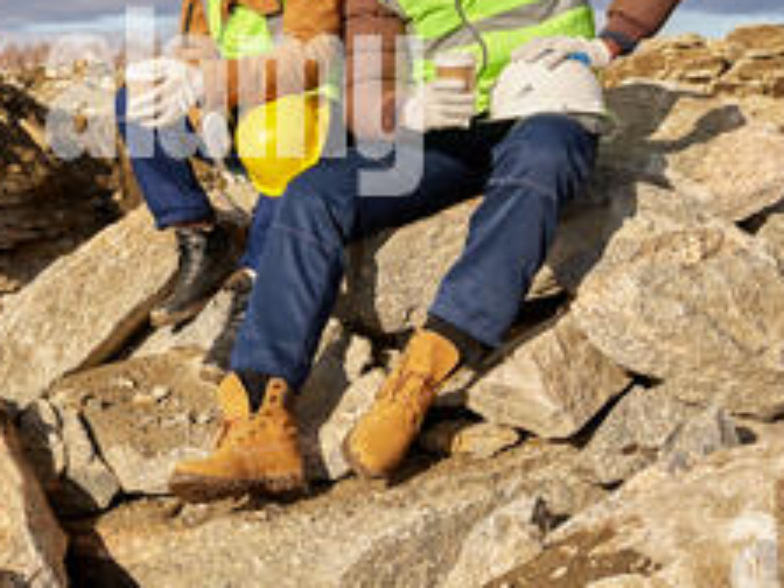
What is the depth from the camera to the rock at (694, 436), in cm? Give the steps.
Edge pixels: (658, 458), (736, 421)
True size parallel to the image plane: about 28.9 cm
Size in the image = sqrt((736 - 658)^2 + (458 - 421)^2) = 86 px
Focal length: about 1260 px
Distance = focal length * true size / size in the image = 1260 * 28.9 / 86 = 423.4 cm
